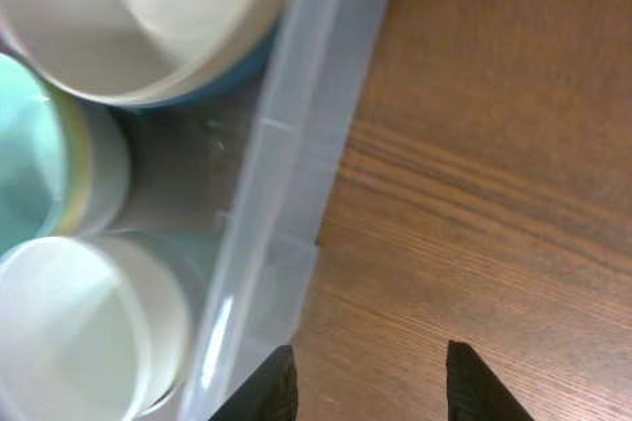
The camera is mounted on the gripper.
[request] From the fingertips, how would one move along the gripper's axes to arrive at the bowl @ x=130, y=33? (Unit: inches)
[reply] 5.6 inches left, 2.3 inches up and 8.5 inches forward in the hand's frame.
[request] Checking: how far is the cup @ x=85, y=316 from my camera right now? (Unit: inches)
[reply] It's roughly 6.8 inches from the lens.
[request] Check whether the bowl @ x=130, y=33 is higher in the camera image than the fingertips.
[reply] Yes.
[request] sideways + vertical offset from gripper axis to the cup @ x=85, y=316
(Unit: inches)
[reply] To line the gripper up with the cup @ x=85, y=316 in its own frame, it should move 4.3 inches left and 1.6 inches down.
